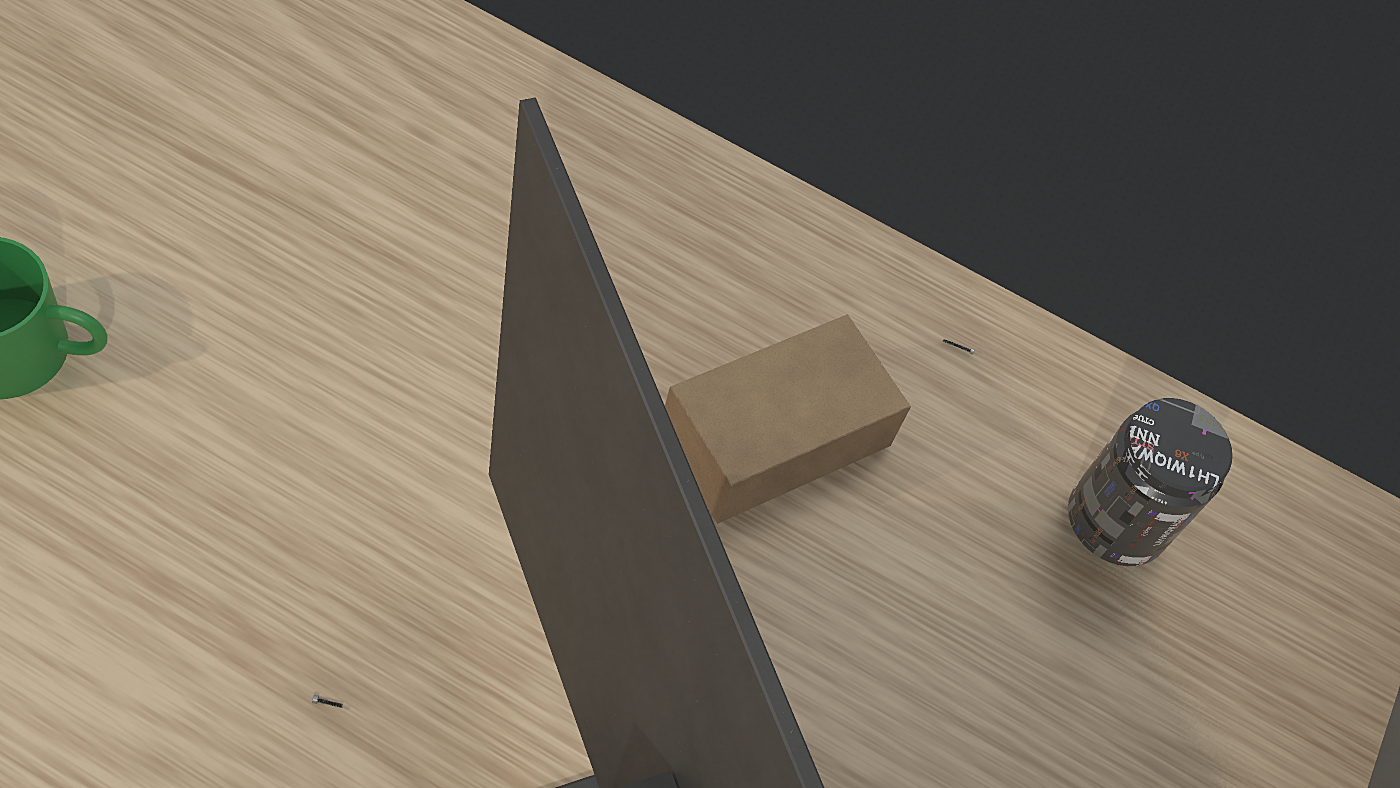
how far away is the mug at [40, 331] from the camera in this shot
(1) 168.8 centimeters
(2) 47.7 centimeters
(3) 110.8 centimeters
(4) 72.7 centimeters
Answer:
3
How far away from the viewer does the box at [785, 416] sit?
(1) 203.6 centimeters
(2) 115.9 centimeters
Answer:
2
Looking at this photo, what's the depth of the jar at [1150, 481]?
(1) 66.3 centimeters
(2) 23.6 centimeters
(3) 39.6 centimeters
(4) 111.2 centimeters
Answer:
4
